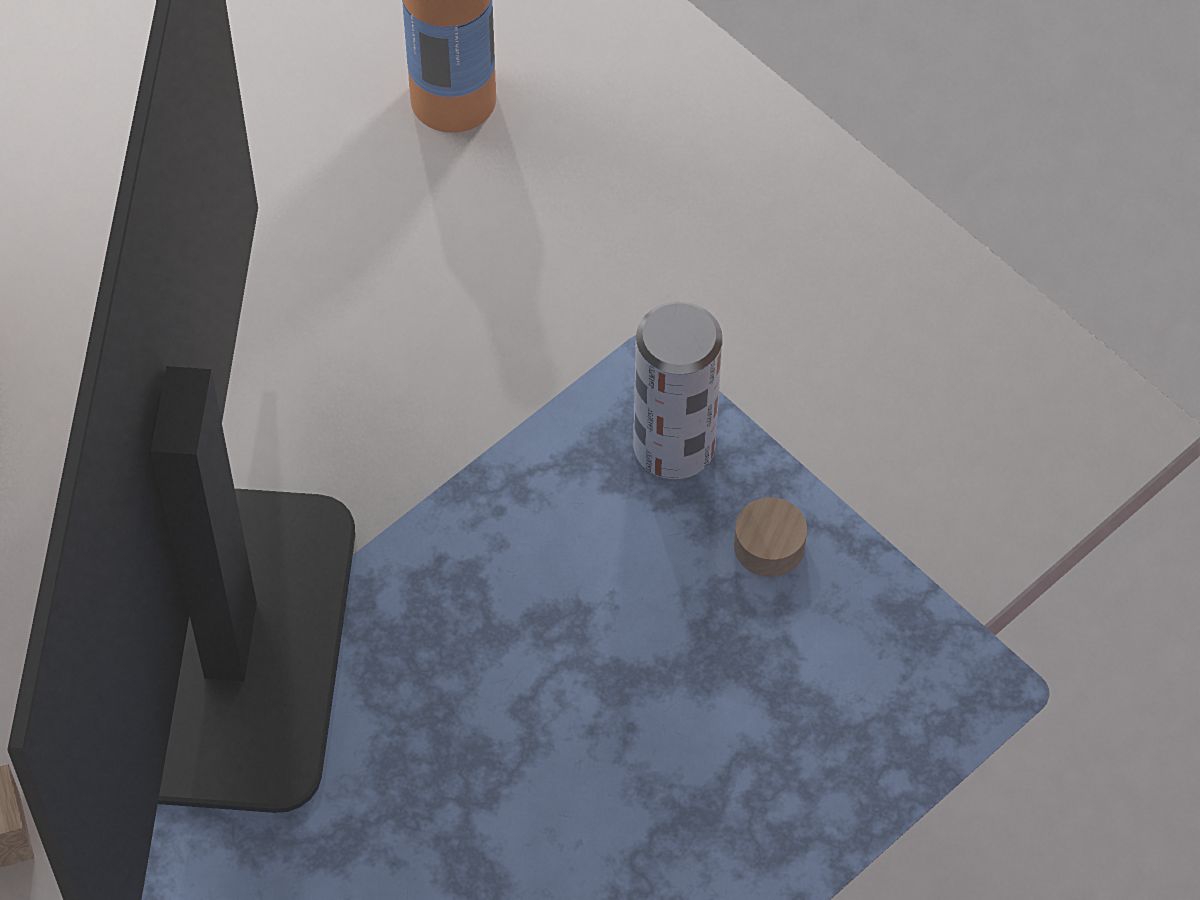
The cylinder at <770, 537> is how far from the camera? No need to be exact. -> 1.9 meters
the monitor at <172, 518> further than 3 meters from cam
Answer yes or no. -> no
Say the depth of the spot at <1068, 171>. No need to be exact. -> 3.1 meters
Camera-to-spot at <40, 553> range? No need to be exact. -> 1.9 meters
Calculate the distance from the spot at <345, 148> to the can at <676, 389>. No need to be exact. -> 0.4 meters
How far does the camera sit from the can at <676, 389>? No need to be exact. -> 1.9 meters
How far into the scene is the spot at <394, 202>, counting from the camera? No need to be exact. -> 2.1 meters
